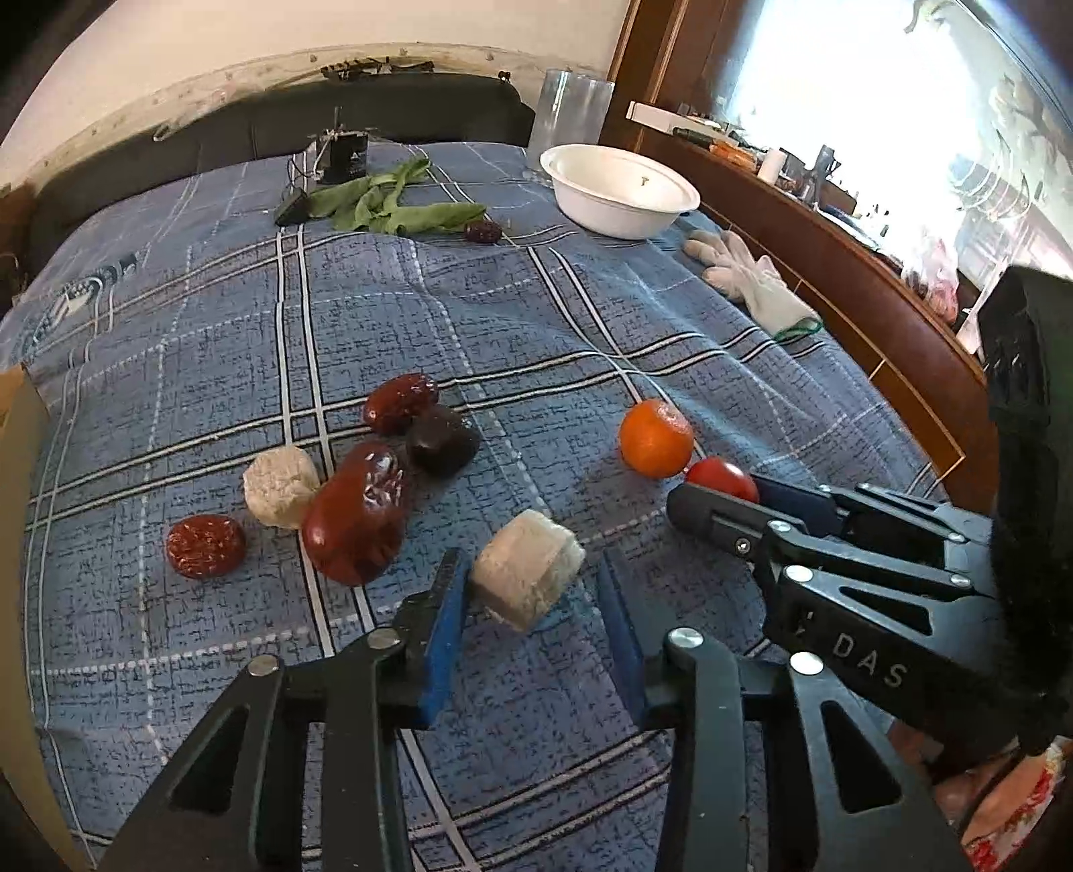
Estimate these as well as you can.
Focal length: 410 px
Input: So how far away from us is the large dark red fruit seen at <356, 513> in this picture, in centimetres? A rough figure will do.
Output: ~11 cm
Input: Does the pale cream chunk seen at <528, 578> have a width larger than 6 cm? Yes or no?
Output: No
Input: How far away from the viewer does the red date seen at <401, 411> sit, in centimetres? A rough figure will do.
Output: ~15 cm
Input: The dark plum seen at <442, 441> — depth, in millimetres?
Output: ~141 mm
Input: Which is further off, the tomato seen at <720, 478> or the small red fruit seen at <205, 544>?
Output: The tomato
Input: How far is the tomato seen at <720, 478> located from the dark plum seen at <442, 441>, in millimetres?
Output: ~102 mm
